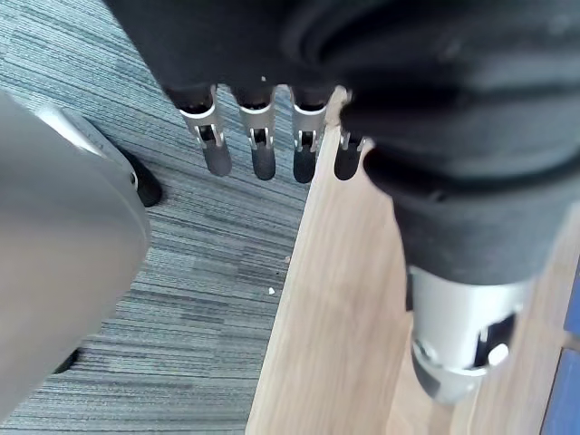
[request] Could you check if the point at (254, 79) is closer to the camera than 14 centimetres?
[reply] yep
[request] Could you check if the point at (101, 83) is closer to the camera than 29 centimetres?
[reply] nope
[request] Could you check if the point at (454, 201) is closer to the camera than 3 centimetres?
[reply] nope
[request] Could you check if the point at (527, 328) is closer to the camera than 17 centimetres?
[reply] nope
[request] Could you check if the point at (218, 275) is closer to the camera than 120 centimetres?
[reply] yep
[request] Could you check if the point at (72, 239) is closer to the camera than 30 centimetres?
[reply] yep
